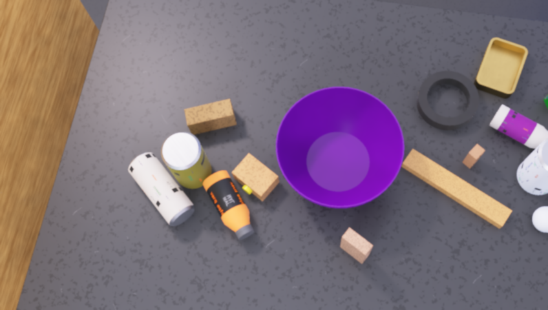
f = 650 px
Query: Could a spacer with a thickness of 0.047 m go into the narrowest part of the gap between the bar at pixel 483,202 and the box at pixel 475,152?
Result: no
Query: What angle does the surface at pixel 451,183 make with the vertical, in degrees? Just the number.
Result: 90
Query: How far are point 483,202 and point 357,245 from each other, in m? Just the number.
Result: 0.246
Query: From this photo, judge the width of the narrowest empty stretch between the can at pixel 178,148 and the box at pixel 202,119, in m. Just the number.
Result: 0.038
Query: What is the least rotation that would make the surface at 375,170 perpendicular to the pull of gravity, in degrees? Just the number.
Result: 47
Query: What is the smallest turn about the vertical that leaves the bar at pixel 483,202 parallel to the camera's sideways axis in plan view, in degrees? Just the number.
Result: 36
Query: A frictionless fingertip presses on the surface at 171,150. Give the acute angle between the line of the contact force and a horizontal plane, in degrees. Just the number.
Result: 90
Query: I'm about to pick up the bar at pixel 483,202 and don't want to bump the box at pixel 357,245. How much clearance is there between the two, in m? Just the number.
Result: 0.162
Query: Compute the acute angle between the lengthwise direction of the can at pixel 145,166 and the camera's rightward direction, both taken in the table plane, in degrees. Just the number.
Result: 51
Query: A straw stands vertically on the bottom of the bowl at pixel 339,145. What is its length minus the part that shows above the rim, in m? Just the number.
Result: 0.086
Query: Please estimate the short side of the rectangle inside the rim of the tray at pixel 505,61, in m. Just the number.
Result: 0.061
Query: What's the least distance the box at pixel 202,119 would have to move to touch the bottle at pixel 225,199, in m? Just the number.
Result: 0.092
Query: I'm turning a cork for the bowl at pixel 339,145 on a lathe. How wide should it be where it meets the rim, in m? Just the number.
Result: 0.207
